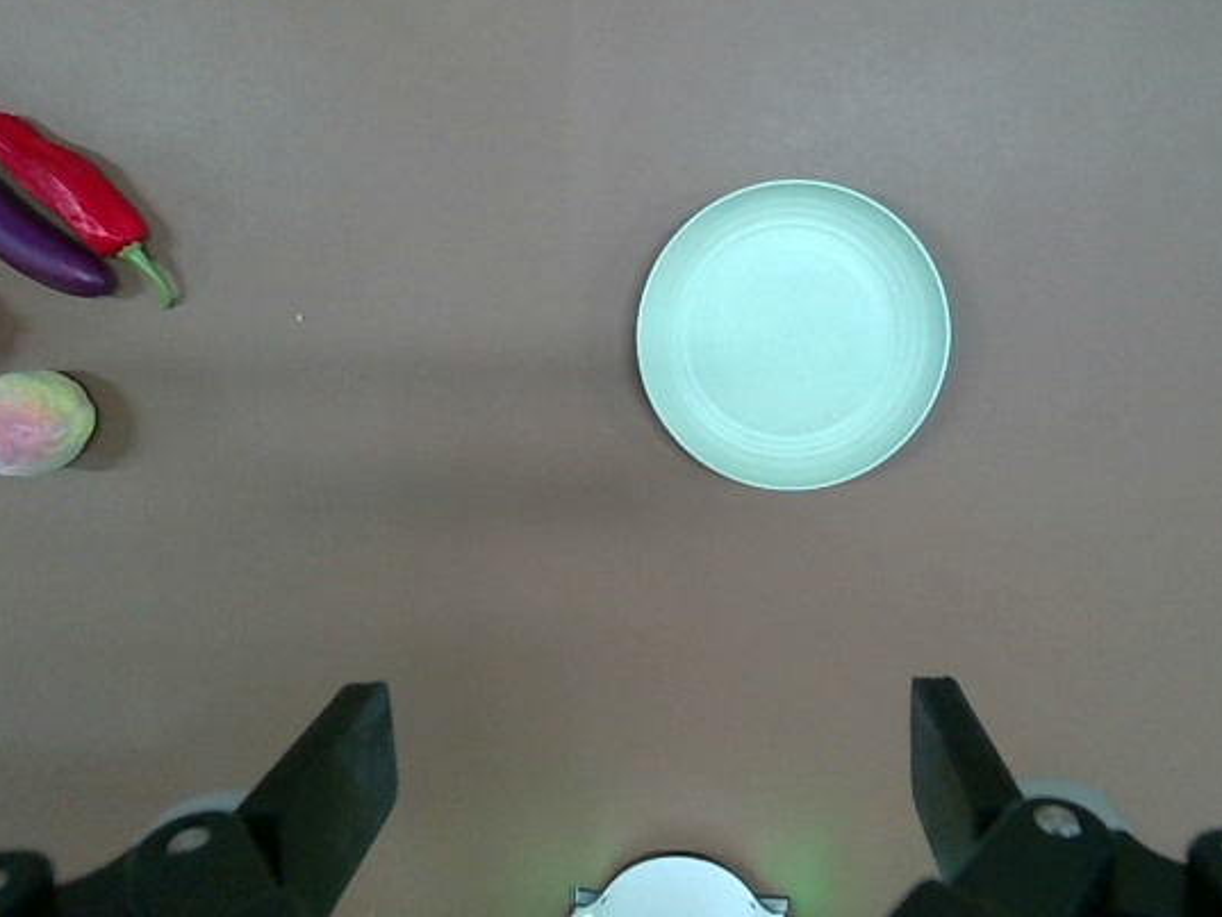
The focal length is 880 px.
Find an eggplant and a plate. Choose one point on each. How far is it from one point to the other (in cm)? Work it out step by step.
Eggplant: at (14, 233), depth ≈ 61.3 cm
Plate: at (793, 331), depth ≈ 64.9 cm
Offset across the image ≈ 55.4 cm
Depth offset = 64.9 − 61.3 = 3.6 cm
Distance = √(offset across the image² + depth offset²) = √(55.4² + 3.6²) = 55.5 cm
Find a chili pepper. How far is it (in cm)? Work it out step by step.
Location: (55, 176)
Edge pixels: (66, 222), (105, 178)
Apparent span = √((105 − 66)² + (222 − 178)²) = 59 px
Real span ≈ 4.1 cm
Distance = focal length × real span / apparent span = 880 × 4.1 / 59 = 61.2 cm
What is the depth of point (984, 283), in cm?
64.8
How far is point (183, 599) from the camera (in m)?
0.70
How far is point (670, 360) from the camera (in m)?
0.65
